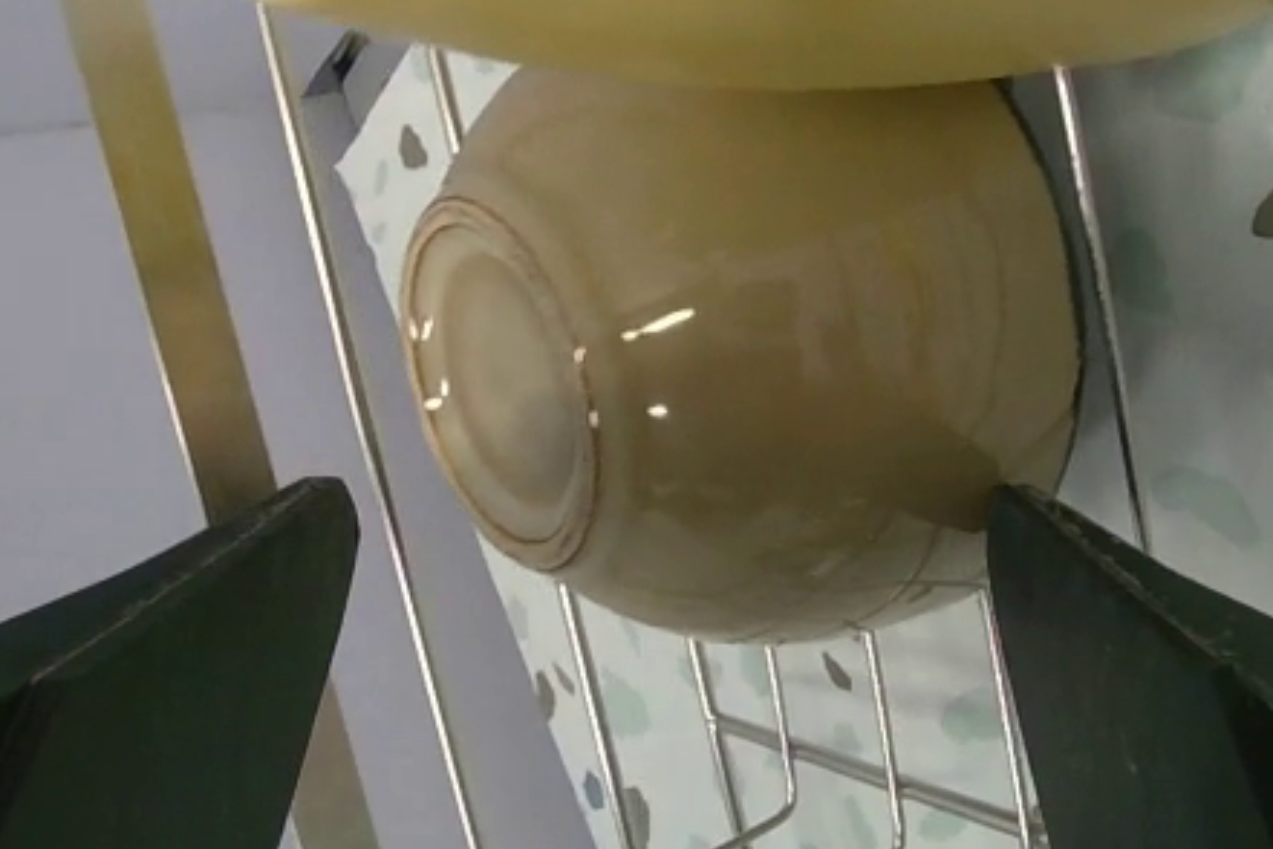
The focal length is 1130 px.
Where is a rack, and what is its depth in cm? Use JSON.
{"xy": [131, 108], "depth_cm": 19.0}
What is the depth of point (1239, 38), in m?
0.152
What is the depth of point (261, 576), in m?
0.116
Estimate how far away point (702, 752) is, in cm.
31.1
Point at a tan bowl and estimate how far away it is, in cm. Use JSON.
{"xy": [743, 345], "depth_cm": 13.3}
